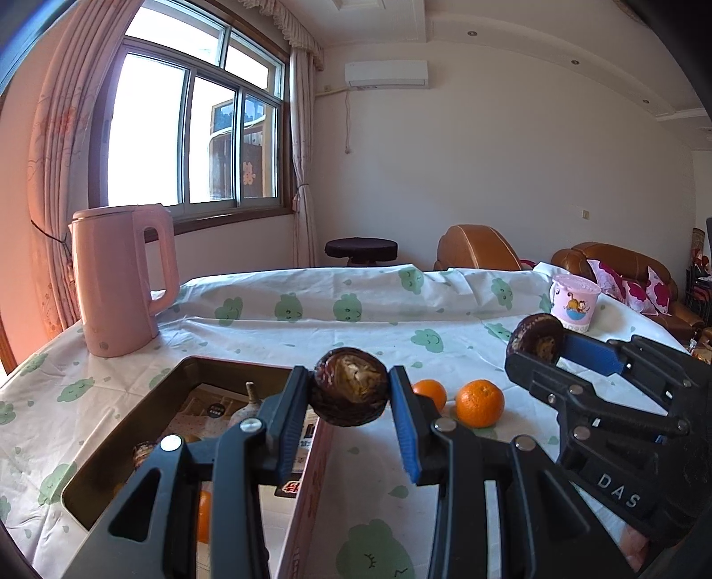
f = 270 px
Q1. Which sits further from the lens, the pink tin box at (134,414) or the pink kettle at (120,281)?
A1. The pink kettle, I'd say.

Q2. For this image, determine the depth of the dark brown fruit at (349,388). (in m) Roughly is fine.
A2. Depth: 0.11 m.

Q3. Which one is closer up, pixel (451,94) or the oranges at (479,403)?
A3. The oranges at (479,403) is nearer.

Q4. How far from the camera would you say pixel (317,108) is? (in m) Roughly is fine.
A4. Looks like 2.16 m.

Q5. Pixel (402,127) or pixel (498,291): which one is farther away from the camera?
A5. It would be pixel (402,127).

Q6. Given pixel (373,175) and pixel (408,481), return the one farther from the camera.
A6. Pixel (373,175).

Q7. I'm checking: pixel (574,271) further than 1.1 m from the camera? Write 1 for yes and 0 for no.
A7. 1

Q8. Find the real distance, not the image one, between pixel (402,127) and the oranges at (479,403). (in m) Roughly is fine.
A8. About 2.58 m apart.

